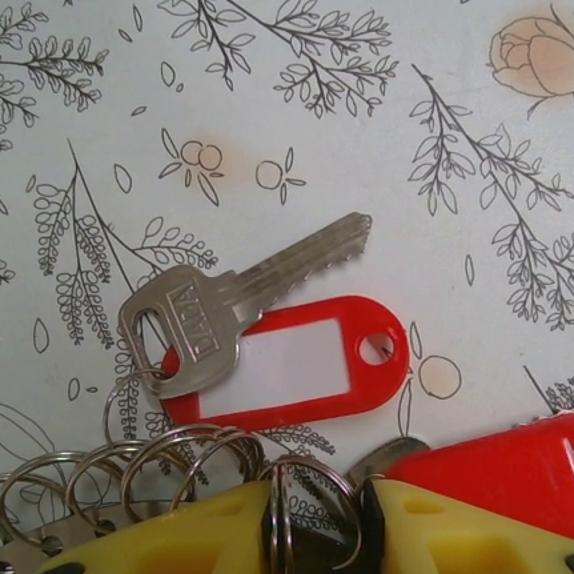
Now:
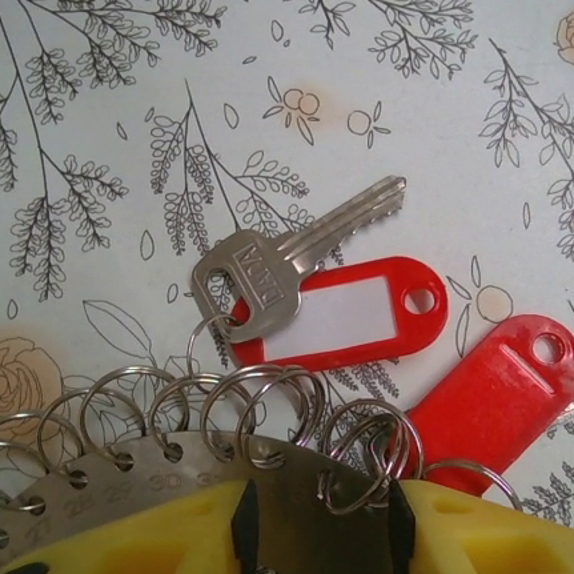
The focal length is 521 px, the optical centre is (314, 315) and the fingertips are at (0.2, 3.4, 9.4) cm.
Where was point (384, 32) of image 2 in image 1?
[290, 66]
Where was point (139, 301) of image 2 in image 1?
[37, 401]
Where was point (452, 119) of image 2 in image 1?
[375, 162]
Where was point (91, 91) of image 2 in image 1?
out of view
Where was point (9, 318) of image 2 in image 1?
out of view
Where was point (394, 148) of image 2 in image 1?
[312, 202]
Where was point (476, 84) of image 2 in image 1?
[400, 119]
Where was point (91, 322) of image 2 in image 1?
out of view
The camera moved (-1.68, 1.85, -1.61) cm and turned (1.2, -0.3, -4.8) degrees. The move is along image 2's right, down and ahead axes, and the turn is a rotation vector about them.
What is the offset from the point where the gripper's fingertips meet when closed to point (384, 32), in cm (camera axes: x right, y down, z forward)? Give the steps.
In image 1: (290, 66)
Lens distortion: small
With the camera's turn undone = (290, 66) rotated by (-1.2, 0.3, 4.8) degrees = (313, 78)
Parallax in x = 313 − 384 = -71 px
Pixels from centre = 313 − 314 = -1 px
Depth = (focal length × move right − pixels from centre × move ahead) / parallax = (521 × (-1.68) − (-1) × (-1.61)) / (-71) = (-875.28 − 1.61) / (-71) = -876.89 / (-71) = 12.4 cm
Right of the camera = (x − centre x) × depth / focal length = (384 − 314) × 12.4 / 521 = 1.7 cm
Down from the camera = (y − centre y) × depth / focal length = (32 − 315) × 12.4 / 521 = -6.7 cm
Offset = (right, down, depth) − fingertips = (1.7, -6.7, 12.4) − (0.2, 3.4, 9.4) = (1.5, -10.1, 3.0) cm
Would closing now pinch that exact spot? no
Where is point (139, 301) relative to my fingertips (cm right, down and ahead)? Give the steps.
In image 1: (37, 401)
Lens distortion: small
With the camera's turn undone = (37, 401) rotated by (-1.2, 0.3, 4.8) degrees = (33, 389)
Parallax in x = 33 − 139 = -106 px
Pixels from centre = 33 − 314 = -281 px
Depth = (focal length × move right − pixels from centre × move ahead) / parallax = (521 × (-1.68) − (-281) × (-1.61)) / (-106) = (-875.28 − 452.41) / (-106) = -1327.69 / (-106) = 12.5 cm
Right of the camera = (x − centre x) × depth / focal length = (139 − 314) × 12.5 / 521 = -4.2 cm
Down from the camera = (y − centre y) × depth / focal length = (301 − 315) × 12.5 / 521 = -0.3 cm
Offset = (right, down, depth) − fingertips = (-4.2, -0.3, 12.5) − (0.2, 3.4, 9.4) = (-4.4, -3.7, 3.1) cm
Would closing now pinch that exact spot? no
